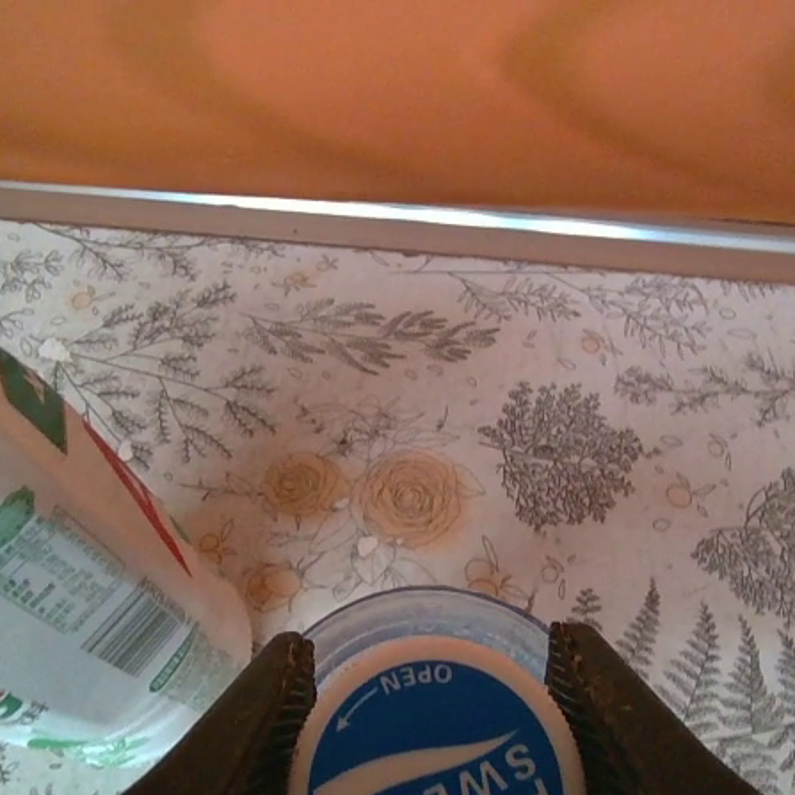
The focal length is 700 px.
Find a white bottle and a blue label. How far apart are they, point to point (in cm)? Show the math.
White bottle: at (29, 605), depth ≈ 11.3 cm
Blue label: at (433, 760), depth ≈ 7.2 cm
Offset in the image plane ≈ 6.5 cm
Depth offset = 11.3 - 7.2 = 4.1 cm
Total distance = sqrt(offset in the image plane^2 + depth offset^2) = sqrt(6.5^2 + 4.1^2) = 7.7 cm
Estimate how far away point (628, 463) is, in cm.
25.9
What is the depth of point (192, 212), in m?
0.338
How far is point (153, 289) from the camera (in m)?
0.308
